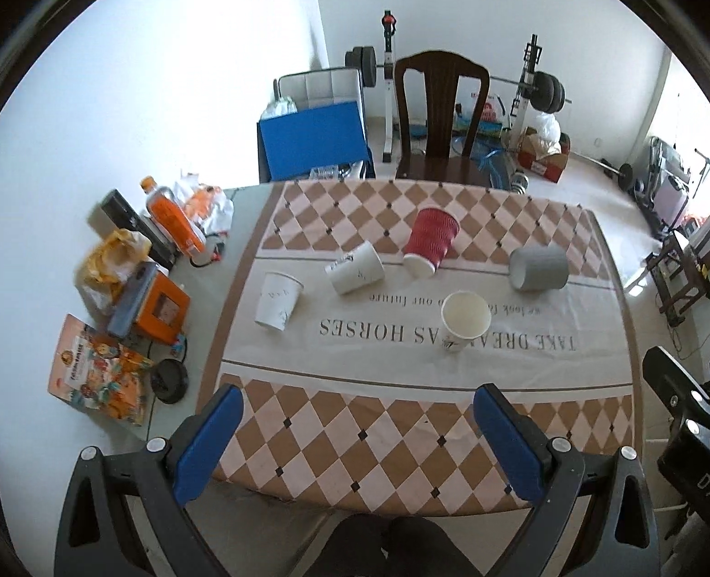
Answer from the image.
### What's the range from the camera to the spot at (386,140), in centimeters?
From the lens, the spot at (386,140) is about 192.5 centimeters away.

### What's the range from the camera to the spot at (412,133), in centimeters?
From the lens, the spot at (412,133) is about 195.0 centimeters away.

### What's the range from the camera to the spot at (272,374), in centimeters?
From the lens, the spot at (272,374) is about 44.6 centimeters away.

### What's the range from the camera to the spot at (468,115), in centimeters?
From the lens, the spot at (468,115) is about 162.1 centimeters away.

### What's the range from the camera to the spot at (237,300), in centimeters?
From the lens, the spot at (237,300) is about 52.9 centimeters away.

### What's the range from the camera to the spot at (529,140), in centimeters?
From the lens, the spot at (529,140) is about 159.8 centimeters away.

